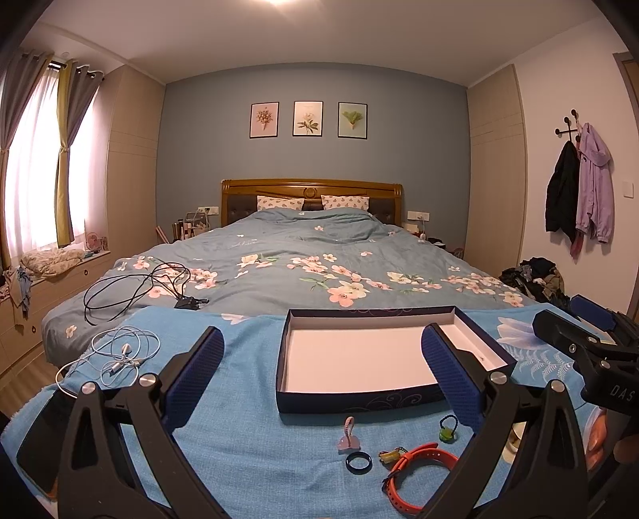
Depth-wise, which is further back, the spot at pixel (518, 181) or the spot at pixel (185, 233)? the spot at pixel (185, 233)
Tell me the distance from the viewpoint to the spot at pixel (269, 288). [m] ~0.65 meters
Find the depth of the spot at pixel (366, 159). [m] ~2.28 meters
